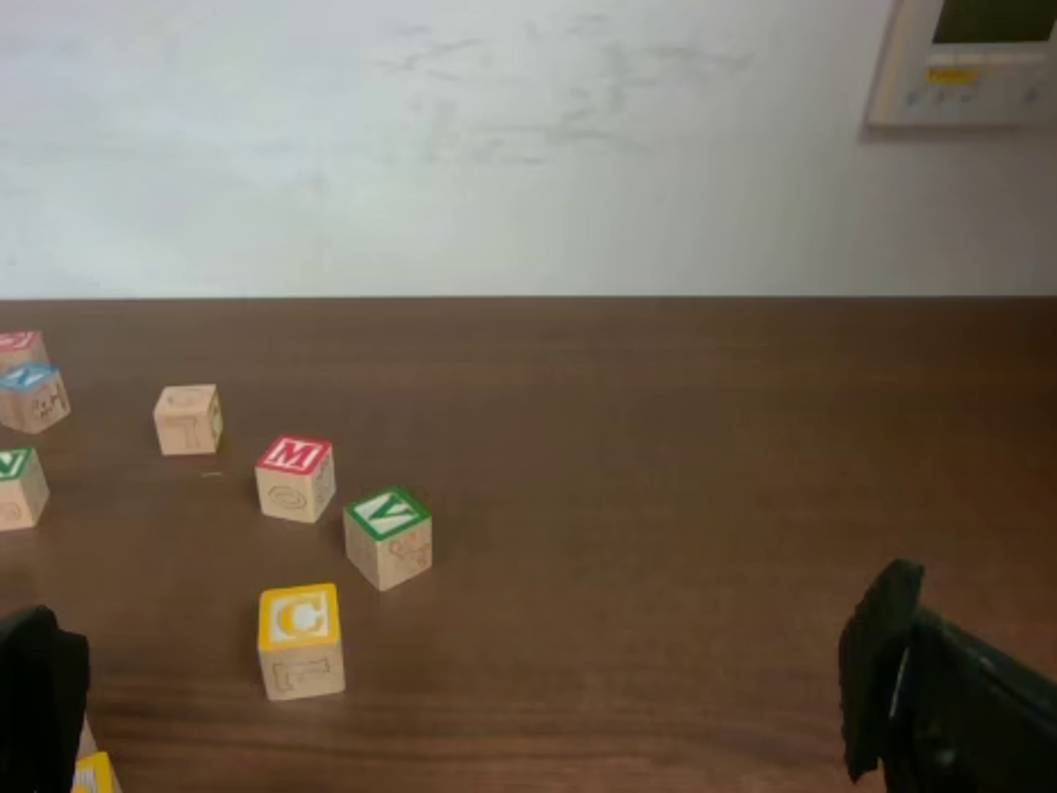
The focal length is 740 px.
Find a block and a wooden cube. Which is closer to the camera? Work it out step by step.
Block: at (298, 464), depth ≈ 37.0 cm
Wooden cube: at (303, 669), depth ≈ 28.1 cm
Compare the depths: 28.1 < 37.0
Closer to the camera: wooden cube
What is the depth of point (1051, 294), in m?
0.624
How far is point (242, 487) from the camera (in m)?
0.404
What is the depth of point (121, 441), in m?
0.444
